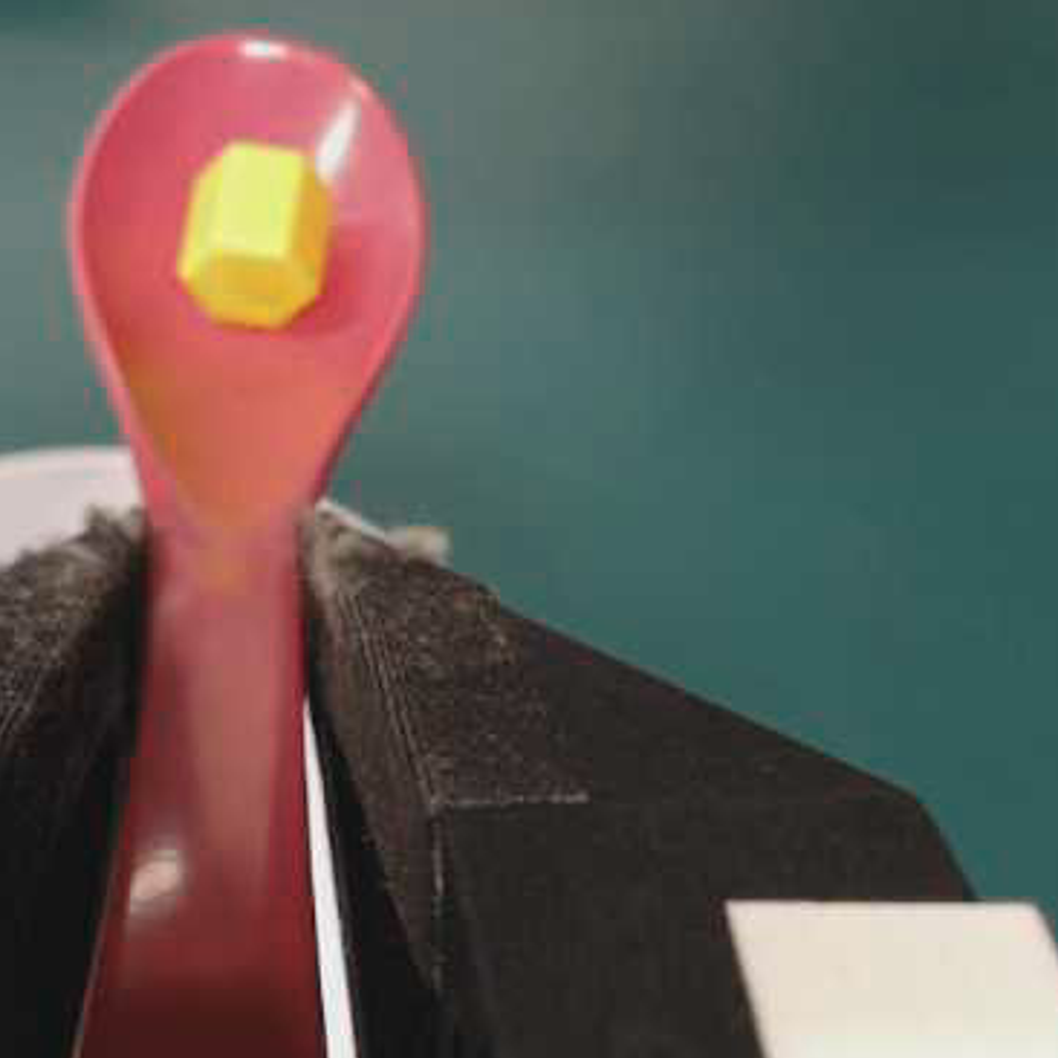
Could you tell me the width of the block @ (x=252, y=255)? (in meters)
roughly 0.015 m
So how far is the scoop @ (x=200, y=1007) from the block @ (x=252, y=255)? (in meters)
roughly 0.079 m
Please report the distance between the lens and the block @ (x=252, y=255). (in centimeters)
roughly 17.7 cm
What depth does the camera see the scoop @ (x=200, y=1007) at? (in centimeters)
roughly 12.1 cm
